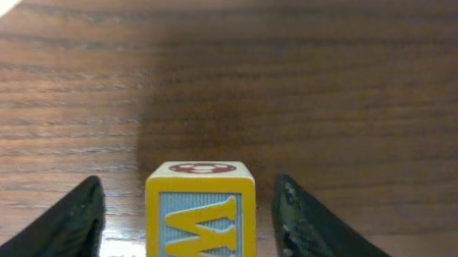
Operator: distance left right from fingers to the small cream wooden block seen at [201, 221]? Report lengths in meters. Leave out the unit. Positive means right.
Robot: +0.005
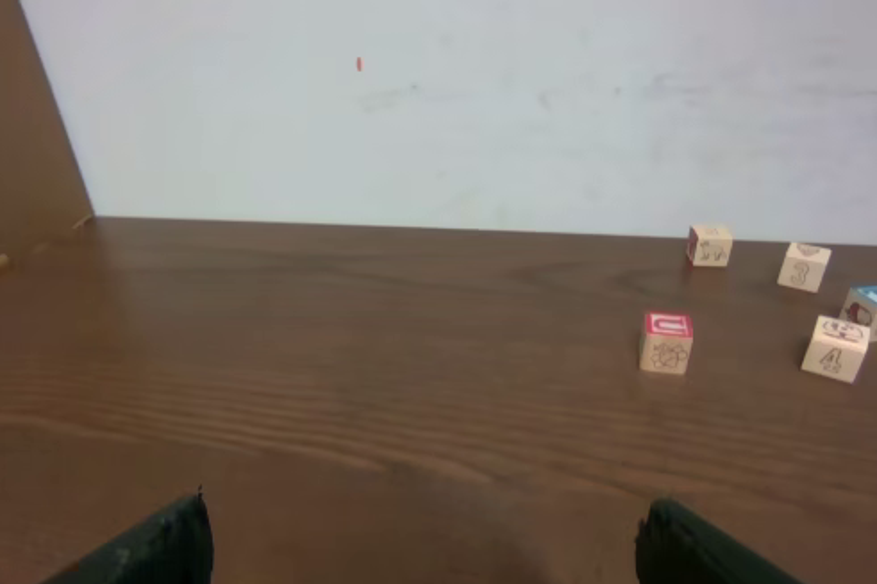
Operator: distance left right from fingers to the small cream wooden block seen at [840, 340]? Report lengths in meters. Leave out the unit. Count right as positive.
Robot: +0.266
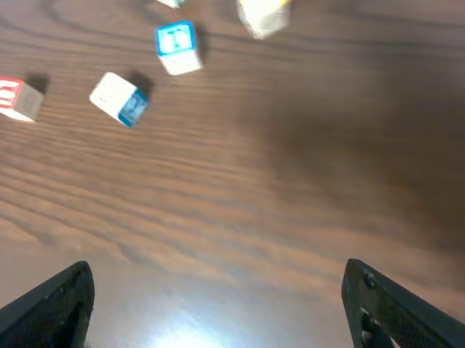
Operator: distance left right from fingers to the white block seen at [174, 35]? Report lengths in meters. Leave out the unit. Count right as positive.
Robot: -0.033
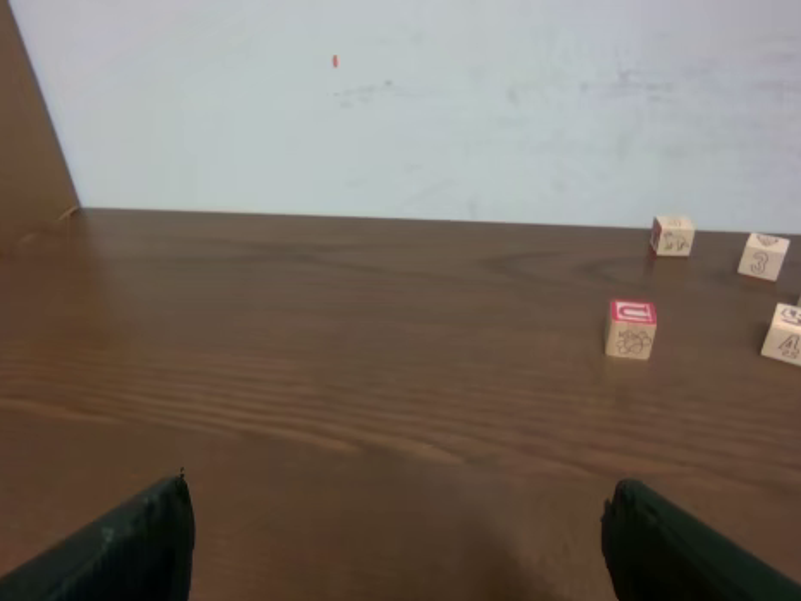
Operator: distance left right from fingers to the small cream wooden block seen at [798, 325]? Report lengths in meters. Leave out the unit. Count right as positive.
Robot: +0.267
